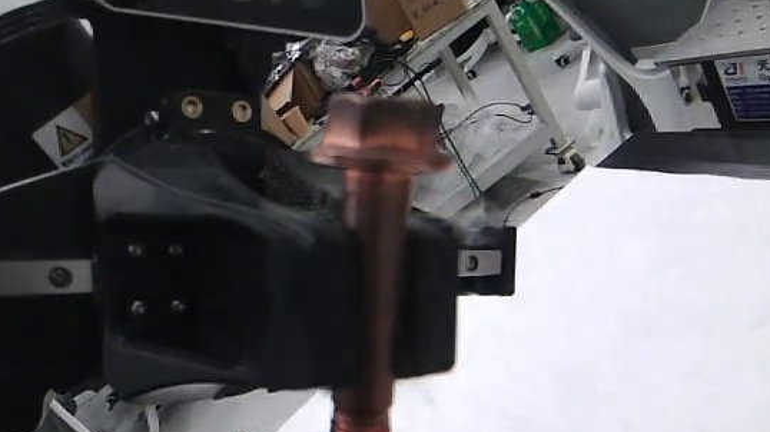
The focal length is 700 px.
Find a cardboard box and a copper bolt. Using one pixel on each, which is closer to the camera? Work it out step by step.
Cardboard box: pixel (299, 90), depth ~ 287.2 cm
Copper bolt: pixel (381, 140), depth ~ 8.1 cm
Compare the depths: 8.1 < 287.2
Answer: copper bolt
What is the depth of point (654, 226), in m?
0.626
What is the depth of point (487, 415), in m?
0.541
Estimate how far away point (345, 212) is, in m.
0.090
